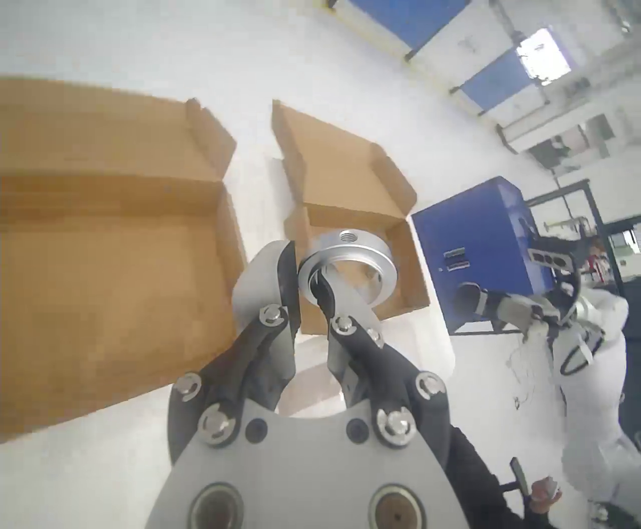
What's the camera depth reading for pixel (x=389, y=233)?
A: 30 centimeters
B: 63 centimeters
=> B
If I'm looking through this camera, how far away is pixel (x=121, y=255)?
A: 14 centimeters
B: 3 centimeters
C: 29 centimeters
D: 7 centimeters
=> C
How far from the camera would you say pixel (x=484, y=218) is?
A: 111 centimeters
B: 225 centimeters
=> A
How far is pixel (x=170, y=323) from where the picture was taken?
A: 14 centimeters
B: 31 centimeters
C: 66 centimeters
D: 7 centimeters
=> B
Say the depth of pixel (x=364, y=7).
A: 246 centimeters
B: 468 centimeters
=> A
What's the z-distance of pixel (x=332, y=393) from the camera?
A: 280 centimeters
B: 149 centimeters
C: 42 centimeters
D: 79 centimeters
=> C
